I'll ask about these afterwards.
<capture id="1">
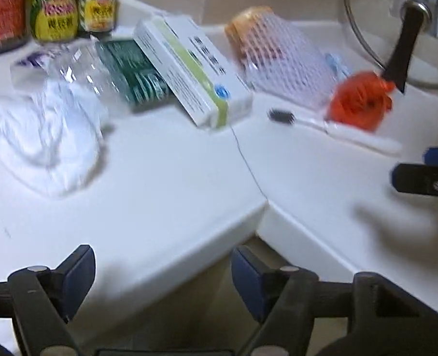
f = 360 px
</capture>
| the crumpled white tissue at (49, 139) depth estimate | 23.7 cm |
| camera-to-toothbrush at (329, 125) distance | 39.9 cm |
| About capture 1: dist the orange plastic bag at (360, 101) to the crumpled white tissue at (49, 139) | 33.6 cm |
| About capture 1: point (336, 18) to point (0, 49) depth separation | 29.8 cm |
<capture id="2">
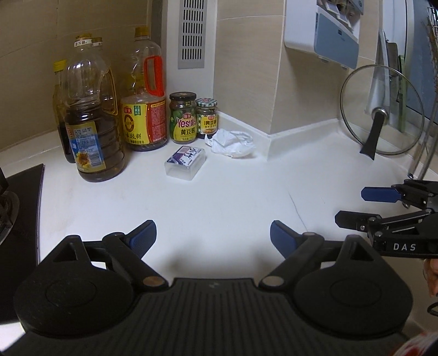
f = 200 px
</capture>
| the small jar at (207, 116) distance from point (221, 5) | 32.3 cm |
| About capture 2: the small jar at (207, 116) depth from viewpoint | 50.9 cm |
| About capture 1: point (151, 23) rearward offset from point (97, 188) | 8.0 cm |
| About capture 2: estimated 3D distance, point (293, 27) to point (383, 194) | 32.9 cm |
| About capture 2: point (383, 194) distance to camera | 18.5 cm |
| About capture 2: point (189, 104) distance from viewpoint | 46.2 cm |
